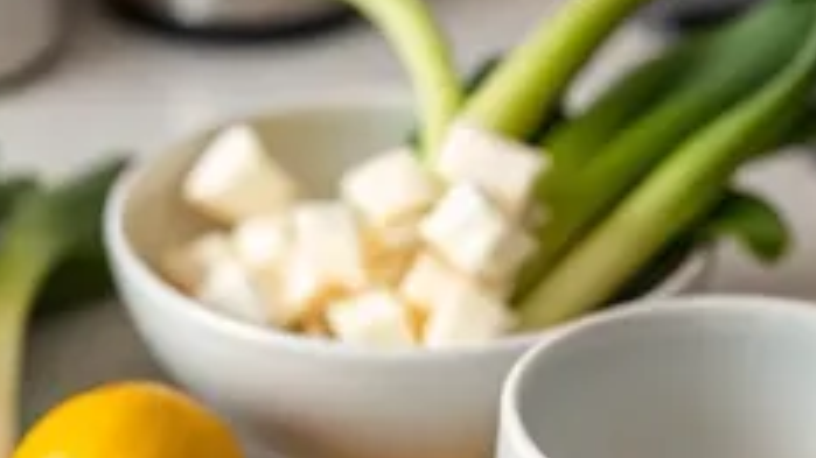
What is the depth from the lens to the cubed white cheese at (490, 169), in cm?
107.0
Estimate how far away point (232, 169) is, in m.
1.12
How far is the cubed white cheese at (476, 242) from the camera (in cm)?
104.7
